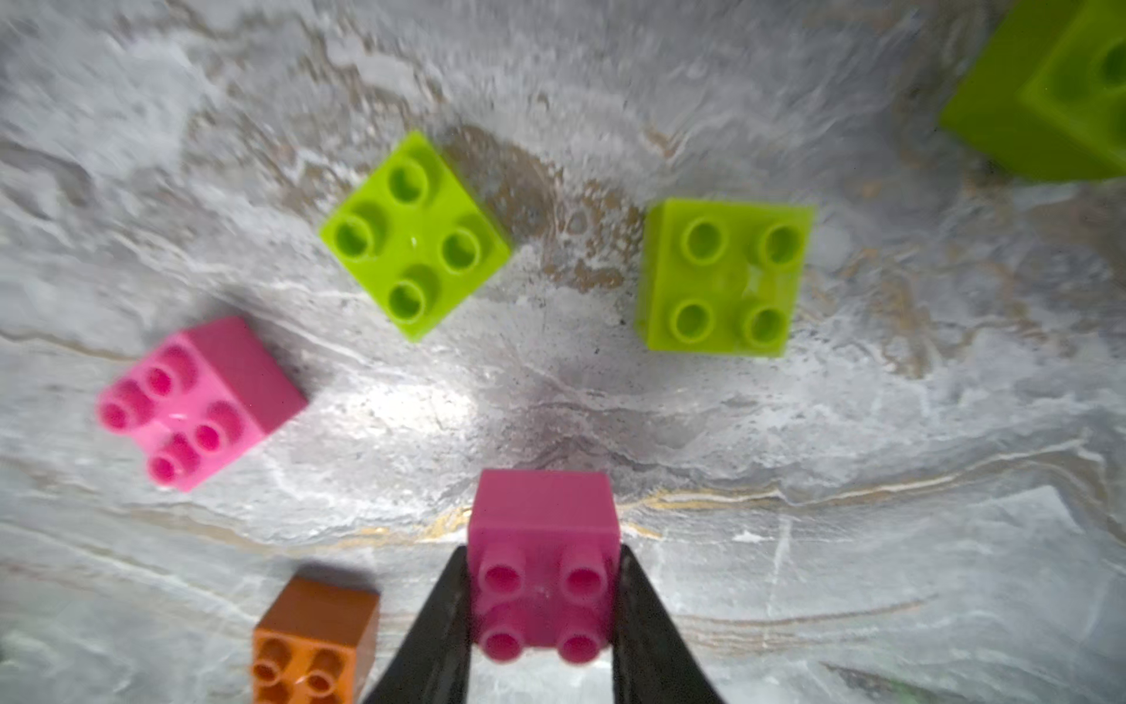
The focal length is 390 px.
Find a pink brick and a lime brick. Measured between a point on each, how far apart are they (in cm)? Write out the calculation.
Pink brick: pixel (205, 397), depth ≈ 9.9 cm
Lime brick: pixel (412, 236), depth ≈ 8.7 cm
Gap in the image plane ≈ 6.6 cm
Depth gap = 9.9 - 8.7 = 1.2 cm
Straight-line distance = sqrt(gap in the image plane^2 + depth gap^2) = sqrt(6.6^2 + 1.2^2) = 6.7 cm
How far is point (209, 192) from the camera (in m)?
0.104
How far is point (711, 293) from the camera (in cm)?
8.9
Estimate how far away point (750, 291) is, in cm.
8.8
